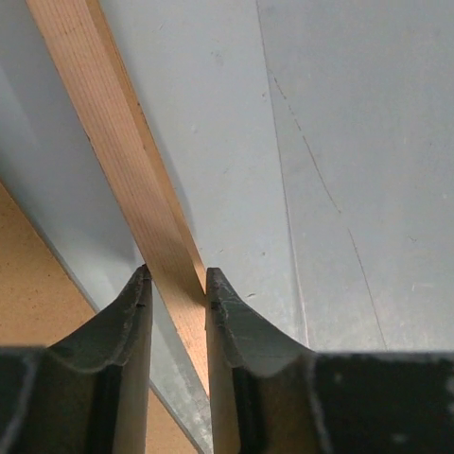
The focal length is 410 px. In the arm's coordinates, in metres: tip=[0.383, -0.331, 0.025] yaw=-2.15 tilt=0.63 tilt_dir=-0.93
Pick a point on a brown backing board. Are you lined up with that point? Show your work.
Brown backing board: pixel (26, 306)
Going straight down, the gripper lands at: (181, 279)
Offset right in the image ≈ -0.056 m
Offset up in the image ≈ -0.011 m
Image right, in the arm's axes = (cos(yaw), sin(yaw)) = (cos(-2.15), sin(-2.15)) = (-0.547, -0.837)
Image up, in the arm's axes = (-sin(yaw), cos(yaw)) = (0.837, -0.547)
Move = offset right × image right + offset up × image up = -0.056 × (-0.547, -0.837) + (-0.011) × (0.837, -0.547) = (0.021, 0.053) m
Target = tip + move = (0.383, -0.331) + (0.021, 0.053) = (0.404, -0.278) m
Distance to move = √(0.021² + 0.053²) = 0.057 m
Lined up (within 0.02 m)? 0.057 ≥ 0.02, so no
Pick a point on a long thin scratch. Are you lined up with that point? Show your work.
Long thin scratch: pixel (349, 229)
Going straight down, the gripper lands at: (181, 279)
Offset right in the image ≈ 0.078 m
Offset up in the image ≈ 0.009 m
Image right, in the arm's axes = (cos(yaw), sin(yaw)) = (cos(-2.15), sin(-2.15)) = (-0.547, -0.837)
Image up, in the arm's axes = (-sin(yaw), cos(yaw)) = (0.837, -0.547)
Move = offset right × image right + offset up × image up = 0.078 × (-0.547, -0.837) + 0.009 × (0.837, -0.547) = (-0.035, -0.070) m
Target = tip + move = (0.383, -0.331) + (-0.035, -0.070) = (0.348, -0.401) m
Distance to move = √((-0.035)² + (-0.070)²) = 0.078 m
Lined up (within 0.02 m)? 0.078 ≥ 0.02, so no
